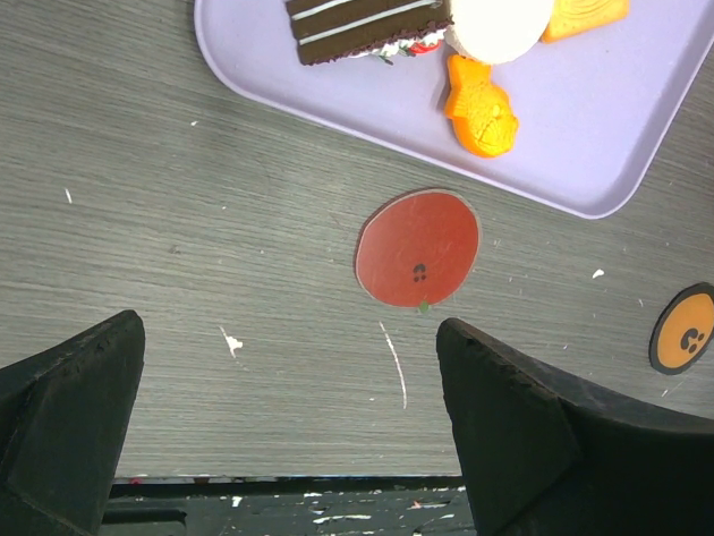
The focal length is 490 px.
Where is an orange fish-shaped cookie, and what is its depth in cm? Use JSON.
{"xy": [477, 104], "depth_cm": 26.4}
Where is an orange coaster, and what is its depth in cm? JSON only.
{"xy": [417, 249], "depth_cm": 30.7}
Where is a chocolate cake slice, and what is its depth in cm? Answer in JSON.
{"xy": [347, 23], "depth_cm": 22.3}
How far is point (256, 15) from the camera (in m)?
0.228
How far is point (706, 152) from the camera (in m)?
0.357
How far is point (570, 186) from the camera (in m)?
0.325
